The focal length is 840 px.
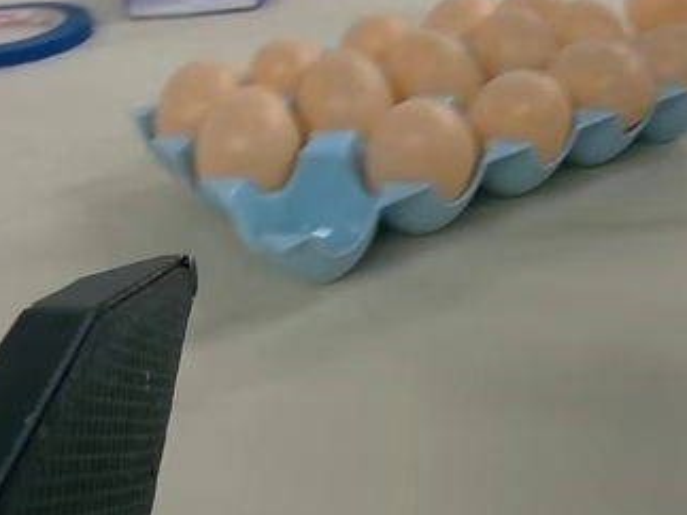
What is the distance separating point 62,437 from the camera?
6.9 cm

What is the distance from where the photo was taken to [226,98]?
32.0cm

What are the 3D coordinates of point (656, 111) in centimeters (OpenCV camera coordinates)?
(13.3, -6.2, 34.2)

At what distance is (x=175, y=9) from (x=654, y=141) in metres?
0.361

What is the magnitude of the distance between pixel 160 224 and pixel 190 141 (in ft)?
0.140

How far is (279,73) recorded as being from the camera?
1.140ft

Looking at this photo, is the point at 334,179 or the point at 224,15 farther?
the point at 224,15

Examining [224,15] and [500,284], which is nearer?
[500,284]

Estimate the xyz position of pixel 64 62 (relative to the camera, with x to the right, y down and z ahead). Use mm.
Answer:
(-172, -122, 532)

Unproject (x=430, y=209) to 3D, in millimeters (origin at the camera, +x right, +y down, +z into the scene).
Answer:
(31, -17, 292)

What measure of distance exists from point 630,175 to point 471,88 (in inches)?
3.15

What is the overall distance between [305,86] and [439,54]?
5.6 cm

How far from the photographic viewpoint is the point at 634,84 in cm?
31.9

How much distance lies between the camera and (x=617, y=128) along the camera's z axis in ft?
1.068

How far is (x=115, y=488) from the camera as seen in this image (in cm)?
7.9

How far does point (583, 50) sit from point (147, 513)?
289 millimetres

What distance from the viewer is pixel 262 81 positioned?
352mm

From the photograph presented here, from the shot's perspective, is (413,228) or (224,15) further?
(224,15)

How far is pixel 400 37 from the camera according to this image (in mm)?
354

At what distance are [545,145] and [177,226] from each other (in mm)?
152

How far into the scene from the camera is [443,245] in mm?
316
